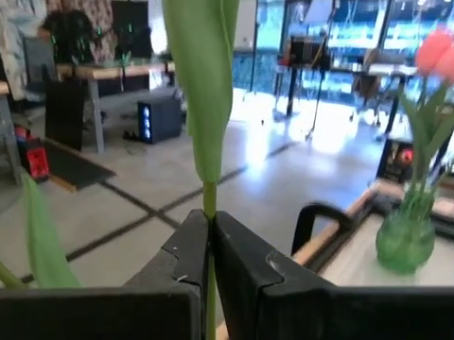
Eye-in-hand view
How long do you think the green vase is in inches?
4.8 inches.

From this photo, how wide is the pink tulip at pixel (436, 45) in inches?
1.0 inches.

